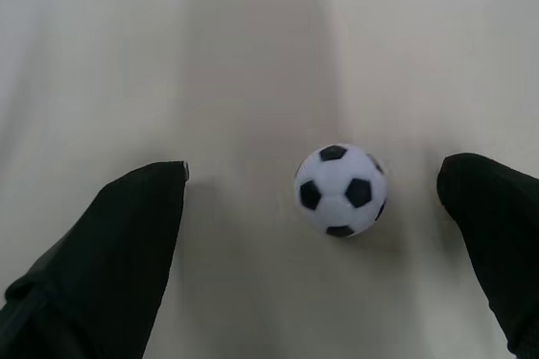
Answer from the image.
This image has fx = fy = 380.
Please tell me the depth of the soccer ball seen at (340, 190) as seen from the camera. Around 8.6 cm.
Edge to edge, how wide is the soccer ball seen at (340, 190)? Around 2.3 cm.
